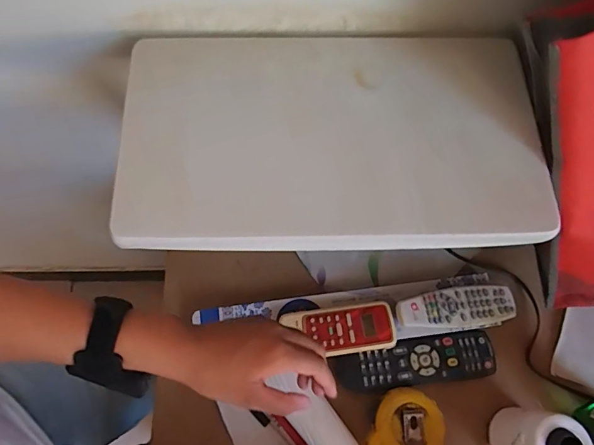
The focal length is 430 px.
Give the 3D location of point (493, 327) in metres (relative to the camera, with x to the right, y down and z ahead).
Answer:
(0.245, 0.132, 0.540)

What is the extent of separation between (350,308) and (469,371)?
156mm

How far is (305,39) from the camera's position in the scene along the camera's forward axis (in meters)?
0.400

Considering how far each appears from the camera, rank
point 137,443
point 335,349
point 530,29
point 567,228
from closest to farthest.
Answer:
point 530,29 < point 567,228 < point 335,349 < point 137,443

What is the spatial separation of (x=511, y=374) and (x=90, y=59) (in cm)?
59.7

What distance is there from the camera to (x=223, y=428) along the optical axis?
1.620 feet

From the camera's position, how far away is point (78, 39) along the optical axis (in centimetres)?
41.5

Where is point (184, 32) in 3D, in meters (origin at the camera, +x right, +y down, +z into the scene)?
(-0.104, -0.174, 0.397)

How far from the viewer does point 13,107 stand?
544 millimetres

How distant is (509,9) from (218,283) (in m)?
0.424

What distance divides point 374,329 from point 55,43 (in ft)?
1.473

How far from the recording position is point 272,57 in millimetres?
393

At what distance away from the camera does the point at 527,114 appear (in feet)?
1.269

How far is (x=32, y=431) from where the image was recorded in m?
0.393

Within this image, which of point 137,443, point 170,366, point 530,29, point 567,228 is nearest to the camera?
point 530,29

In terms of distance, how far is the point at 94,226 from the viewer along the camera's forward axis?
2.655ft

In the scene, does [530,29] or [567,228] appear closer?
[530,29]

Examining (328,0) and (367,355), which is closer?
(328,0)

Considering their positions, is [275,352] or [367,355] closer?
[275,352]

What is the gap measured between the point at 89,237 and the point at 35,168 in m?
0.189

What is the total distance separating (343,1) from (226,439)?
0.470 meters

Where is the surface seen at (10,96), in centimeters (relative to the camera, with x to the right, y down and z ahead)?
(-34.7, -15.3, 52.3)

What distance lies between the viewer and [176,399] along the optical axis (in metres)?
0.497
